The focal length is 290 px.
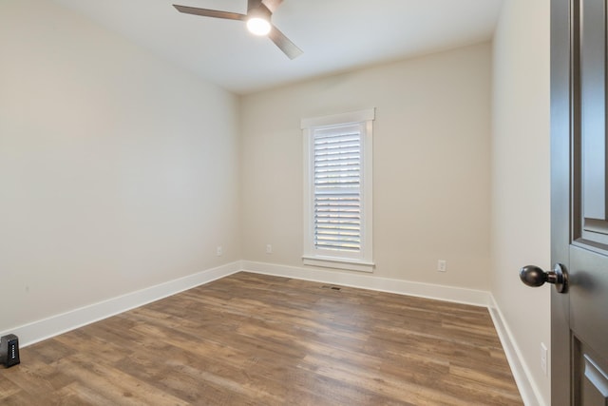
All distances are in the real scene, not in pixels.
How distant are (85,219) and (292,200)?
92.2 inches

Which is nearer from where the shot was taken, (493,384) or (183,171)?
(493,384)

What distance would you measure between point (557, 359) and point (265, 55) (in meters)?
3.40

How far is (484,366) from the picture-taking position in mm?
1894

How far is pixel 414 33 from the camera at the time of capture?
9.14ft

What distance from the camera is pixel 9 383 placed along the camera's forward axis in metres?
1.77

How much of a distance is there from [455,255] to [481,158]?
3.47 ft

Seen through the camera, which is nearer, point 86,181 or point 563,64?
point 563,64

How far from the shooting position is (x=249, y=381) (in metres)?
1.77

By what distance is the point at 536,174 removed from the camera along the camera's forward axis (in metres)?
1.50

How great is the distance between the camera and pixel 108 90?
2768mm

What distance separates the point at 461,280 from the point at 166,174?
351 centimetres

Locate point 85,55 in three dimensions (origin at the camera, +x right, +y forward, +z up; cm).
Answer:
(-198, 259, 133)

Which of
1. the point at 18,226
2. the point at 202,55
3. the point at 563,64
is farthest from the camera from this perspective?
the point at 202,55

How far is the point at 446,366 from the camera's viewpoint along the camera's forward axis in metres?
1.90

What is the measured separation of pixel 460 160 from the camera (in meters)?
3.06

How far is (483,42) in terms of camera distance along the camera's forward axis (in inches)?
115

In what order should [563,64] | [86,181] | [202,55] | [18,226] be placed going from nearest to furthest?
[563,64]
[18,226]
[86,181]
[202,55]

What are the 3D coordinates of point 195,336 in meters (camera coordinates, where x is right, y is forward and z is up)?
(-0.90, 2.37, -1.10)

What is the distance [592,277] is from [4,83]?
11.0 feet

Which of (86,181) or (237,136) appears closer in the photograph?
(86,181)

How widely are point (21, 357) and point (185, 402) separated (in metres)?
1.44

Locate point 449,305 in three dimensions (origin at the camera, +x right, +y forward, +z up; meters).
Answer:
(1.52, 2.98, -1.07)
